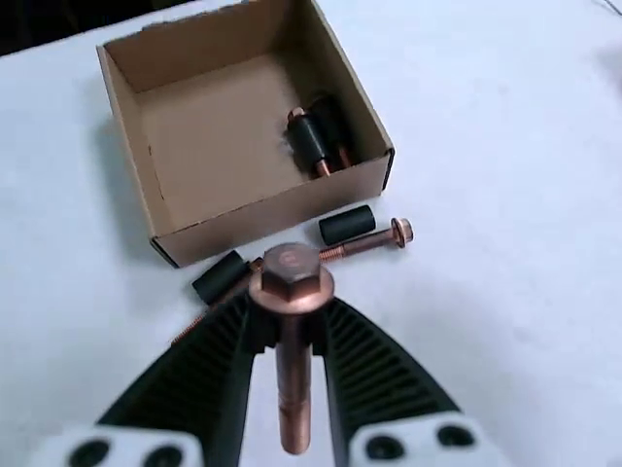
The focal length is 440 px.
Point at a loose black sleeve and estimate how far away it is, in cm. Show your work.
Location: (347, 222)
Edges: (320, 234), (373, 217)
Apparent span = √((373 - 320)² + (234 - 217)²) = 56 px
Actual span ≈ 3.6 cm
Depth = focal length · actual span / apparent span = 440 · 3.6 / 56 = 28.3 cm
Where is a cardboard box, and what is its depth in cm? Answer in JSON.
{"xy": [156, 175], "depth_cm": 31.6}
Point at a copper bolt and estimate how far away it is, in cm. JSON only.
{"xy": [293, 390], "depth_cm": 13.7}
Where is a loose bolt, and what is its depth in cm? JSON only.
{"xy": [374, 240], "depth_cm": 28.2}
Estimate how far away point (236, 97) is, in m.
0.340
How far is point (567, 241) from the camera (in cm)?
29.0
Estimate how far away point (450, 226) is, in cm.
29.7
